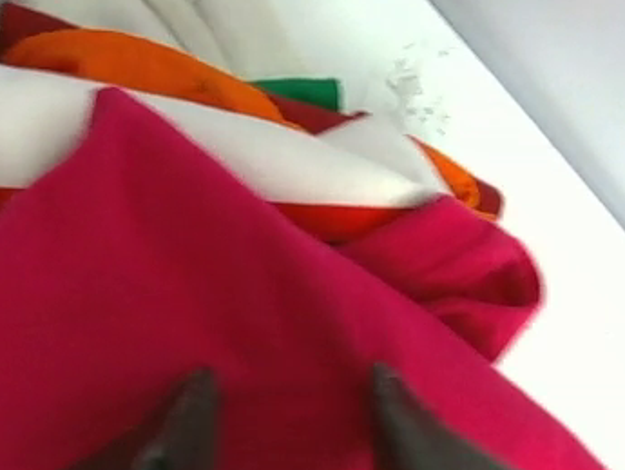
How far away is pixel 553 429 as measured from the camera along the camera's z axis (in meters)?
0.169

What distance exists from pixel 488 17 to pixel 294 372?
0.839ft

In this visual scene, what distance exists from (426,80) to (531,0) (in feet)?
0.202

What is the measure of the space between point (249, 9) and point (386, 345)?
21.6cm

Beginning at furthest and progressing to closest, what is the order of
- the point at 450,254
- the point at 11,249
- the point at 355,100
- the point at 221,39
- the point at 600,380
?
the point at 600,380
the point at 355,100
the point at 221,39
the point at 450,254
the point at 11,249

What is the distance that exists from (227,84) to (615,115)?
0.214 m

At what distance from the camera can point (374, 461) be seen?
0.129m

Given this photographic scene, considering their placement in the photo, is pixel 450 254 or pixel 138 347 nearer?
pixel 138 347

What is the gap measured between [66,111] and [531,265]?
0.397 ft

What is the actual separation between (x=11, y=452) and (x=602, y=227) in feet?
1.191

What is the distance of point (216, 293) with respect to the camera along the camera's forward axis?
142mm

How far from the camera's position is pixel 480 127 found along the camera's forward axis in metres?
0.372

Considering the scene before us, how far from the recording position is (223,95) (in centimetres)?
20.7

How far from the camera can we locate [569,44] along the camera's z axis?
0.324m

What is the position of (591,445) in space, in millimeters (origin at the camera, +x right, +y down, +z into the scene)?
(164, 124, 410)

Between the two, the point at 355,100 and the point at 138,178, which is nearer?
the point at 138,178

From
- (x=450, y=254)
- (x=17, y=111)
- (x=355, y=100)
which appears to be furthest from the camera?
(x=355, y=100)

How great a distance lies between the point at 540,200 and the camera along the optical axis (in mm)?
390

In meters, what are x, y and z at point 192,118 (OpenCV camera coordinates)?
(-0.027, -0.026, 0.160)

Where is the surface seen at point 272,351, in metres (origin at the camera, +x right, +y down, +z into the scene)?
(-0.008, 0.024, 0.142)

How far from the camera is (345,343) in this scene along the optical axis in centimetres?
14.3

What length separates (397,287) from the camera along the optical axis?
0.565 ft
